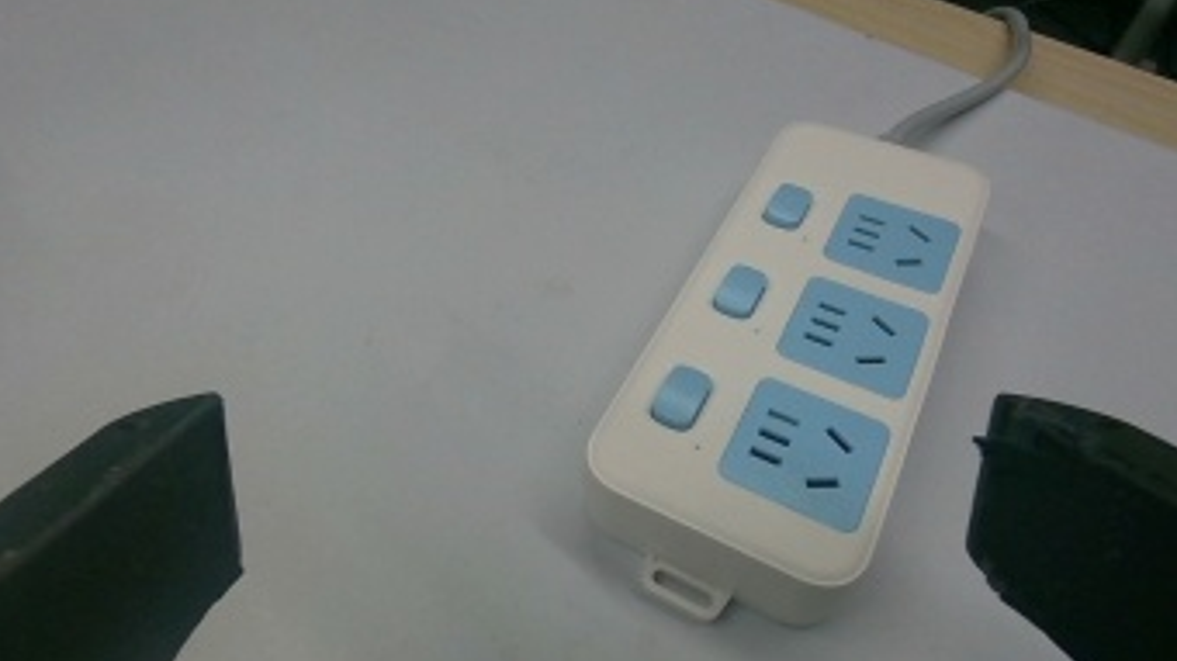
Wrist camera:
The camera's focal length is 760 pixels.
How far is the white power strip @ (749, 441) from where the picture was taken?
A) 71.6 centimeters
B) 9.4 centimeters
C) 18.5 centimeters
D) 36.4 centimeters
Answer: C
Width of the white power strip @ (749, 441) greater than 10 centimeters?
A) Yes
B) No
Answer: B
